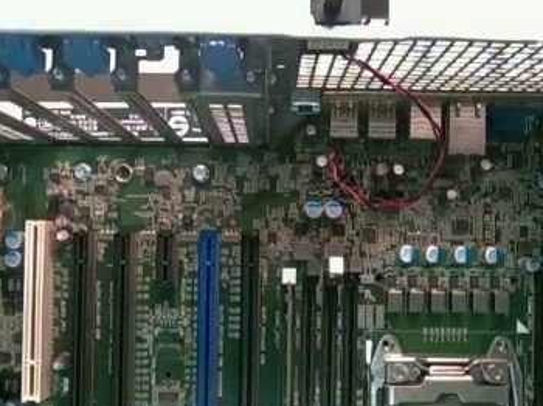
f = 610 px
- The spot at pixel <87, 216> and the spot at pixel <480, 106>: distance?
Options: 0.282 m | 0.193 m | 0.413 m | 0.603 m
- 0.193 m
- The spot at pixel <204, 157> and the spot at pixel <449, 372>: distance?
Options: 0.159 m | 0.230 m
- 0.159 m
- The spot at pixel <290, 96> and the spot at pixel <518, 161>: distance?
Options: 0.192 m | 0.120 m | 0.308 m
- 0.120 m
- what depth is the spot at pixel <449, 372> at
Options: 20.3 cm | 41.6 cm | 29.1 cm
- 29.1 cm
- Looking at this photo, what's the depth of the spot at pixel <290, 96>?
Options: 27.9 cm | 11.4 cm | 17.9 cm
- 27.9 cm
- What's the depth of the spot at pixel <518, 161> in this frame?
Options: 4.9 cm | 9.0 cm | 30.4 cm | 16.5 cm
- 30.4 cm
